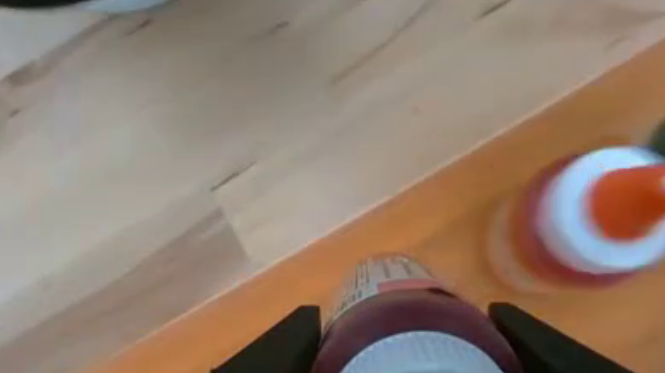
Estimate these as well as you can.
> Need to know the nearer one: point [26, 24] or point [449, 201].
point [449, 201]
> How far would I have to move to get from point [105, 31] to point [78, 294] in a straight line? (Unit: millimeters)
116 mm
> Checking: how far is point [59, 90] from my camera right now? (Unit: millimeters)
255 mm
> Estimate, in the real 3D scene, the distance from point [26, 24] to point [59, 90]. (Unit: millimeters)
36 mm
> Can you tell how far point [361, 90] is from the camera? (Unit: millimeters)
239 mm
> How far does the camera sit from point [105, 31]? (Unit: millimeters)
258 mm
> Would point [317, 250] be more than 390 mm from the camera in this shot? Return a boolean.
false
